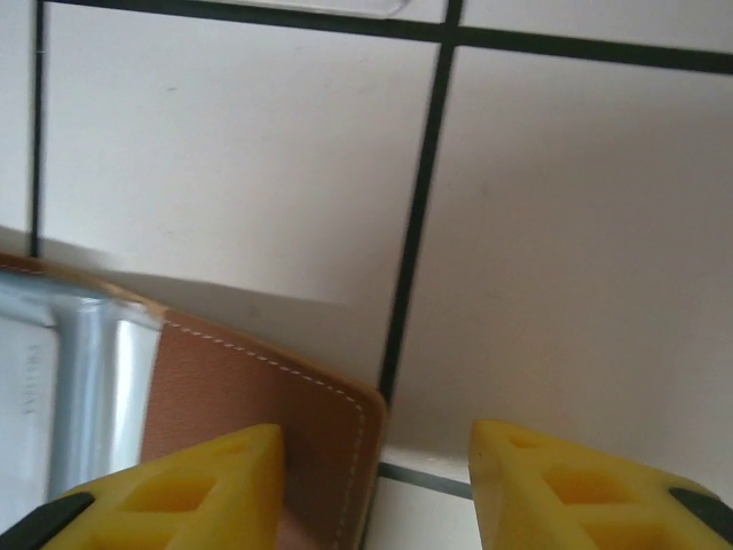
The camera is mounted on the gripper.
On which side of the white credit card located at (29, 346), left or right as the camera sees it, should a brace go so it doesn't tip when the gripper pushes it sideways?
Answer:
Left
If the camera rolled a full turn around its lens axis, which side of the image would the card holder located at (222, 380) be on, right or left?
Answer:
Left
